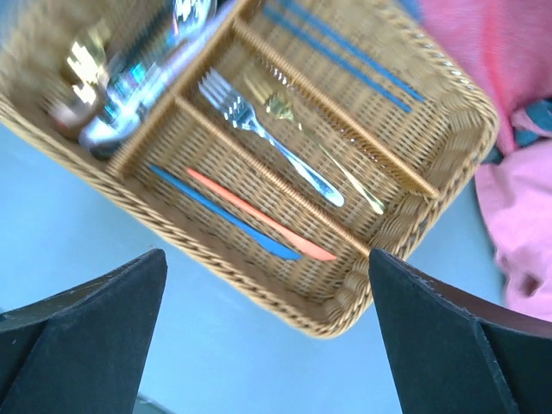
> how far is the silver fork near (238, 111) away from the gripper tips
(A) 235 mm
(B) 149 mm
(A) 235 mm
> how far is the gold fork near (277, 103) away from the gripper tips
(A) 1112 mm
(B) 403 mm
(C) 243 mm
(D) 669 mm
(C) 243 mm
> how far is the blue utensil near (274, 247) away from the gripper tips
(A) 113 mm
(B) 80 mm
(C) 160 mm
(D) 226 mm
(D) 226 mm
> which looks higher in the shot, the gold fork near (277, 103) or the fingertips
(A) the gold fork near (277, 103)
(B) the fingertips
(A) the gold fork near (277, 103)
